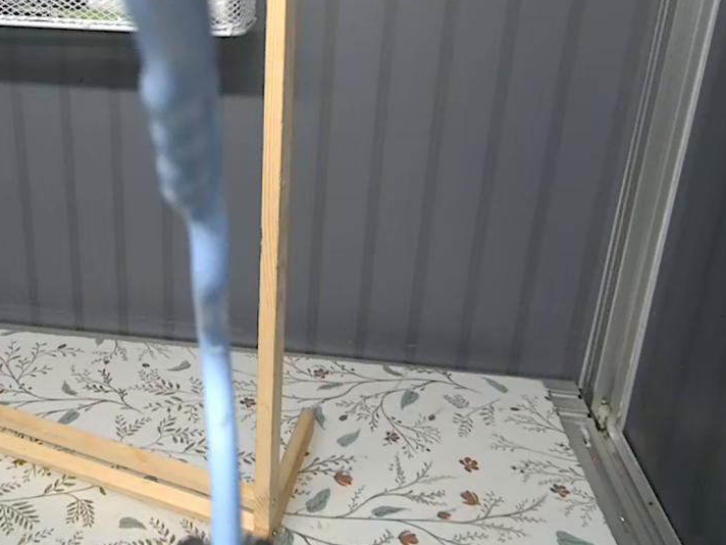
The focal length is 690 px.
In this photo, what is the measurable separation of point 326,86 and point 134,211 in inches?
10.07

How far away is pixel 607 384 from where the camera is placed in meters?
0.82

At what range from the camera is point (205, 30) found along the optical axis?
2.39 inches

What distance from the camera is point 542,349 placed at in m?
0.83

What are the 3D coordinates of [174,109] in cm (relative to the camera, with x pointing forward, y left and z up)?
(6.6, 1.9, 1.5)

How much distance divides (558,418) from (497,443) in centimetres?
9.4

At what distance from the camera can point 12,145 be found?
70.5 cm

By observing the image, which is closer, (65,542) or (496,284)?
(65,542)

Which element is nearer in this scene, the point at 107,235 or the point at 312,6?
the point at 312,6

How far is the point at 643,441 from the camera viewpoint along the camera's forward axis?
0.78 m

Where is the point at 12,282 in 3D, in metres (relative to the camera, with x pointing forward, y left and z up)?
(0.777, 0.429, -0.012)

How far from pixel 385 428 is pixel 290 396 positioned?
10.0 cm

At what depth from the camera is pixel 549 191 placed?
753 mm

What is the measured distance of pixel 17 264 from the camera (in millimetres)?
769

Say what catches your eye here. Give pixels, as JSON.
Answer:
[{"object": "bare hanger", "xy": [186, 139]}]

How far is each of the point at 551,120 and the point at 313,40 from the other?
0.25 meters

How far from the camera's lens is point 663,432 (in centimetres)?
73.6

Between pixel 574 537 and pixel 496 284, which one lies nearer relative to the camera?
pixel 574 537
